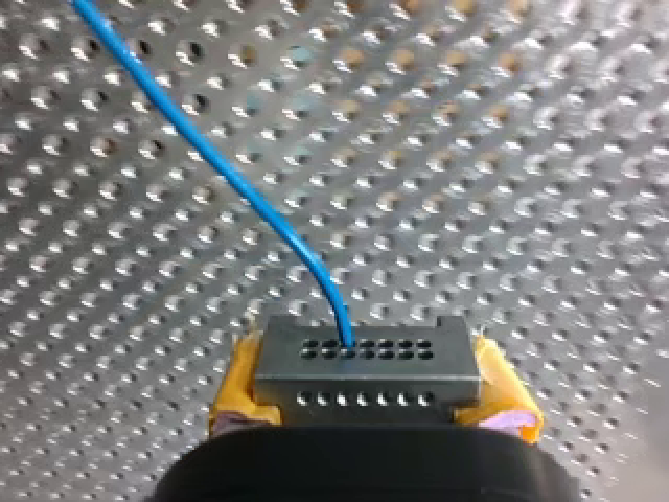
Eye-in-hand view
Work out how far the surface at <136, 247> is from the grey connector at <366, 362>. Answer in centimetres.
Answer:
They're about 21cm apart.
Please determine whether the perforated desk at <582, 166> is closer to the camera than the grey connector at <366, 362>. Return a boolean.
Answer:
false
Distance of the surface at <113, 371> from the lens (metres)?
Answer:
That's 0.34m.
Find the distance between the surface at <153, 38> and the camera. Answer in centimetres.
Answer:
Roughly 25cm from the viewpoint.
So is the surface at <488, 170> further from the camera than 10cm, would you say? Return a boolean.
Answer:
true
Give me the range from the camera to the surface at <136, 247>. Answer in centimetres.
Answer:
Estimated at 30cm.
